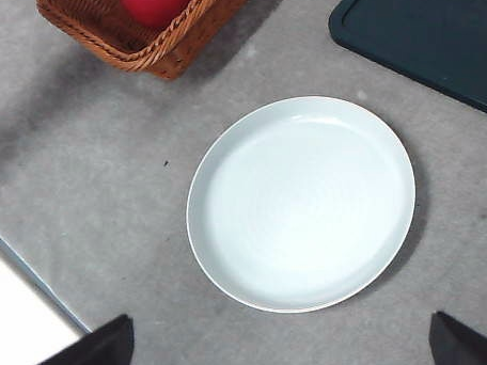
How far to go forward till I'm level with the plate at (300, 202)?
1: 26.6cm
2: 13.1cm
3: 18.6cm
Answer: 1
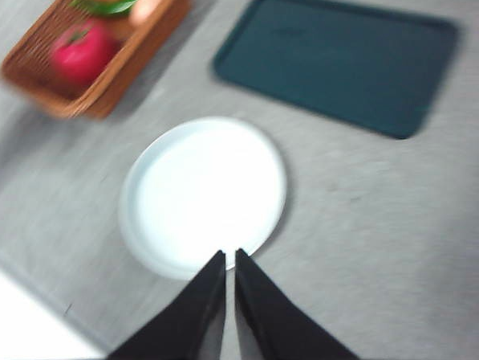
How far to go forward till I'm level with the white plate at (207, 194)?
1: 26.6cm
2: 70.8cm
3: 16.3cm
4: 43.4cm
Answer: 1
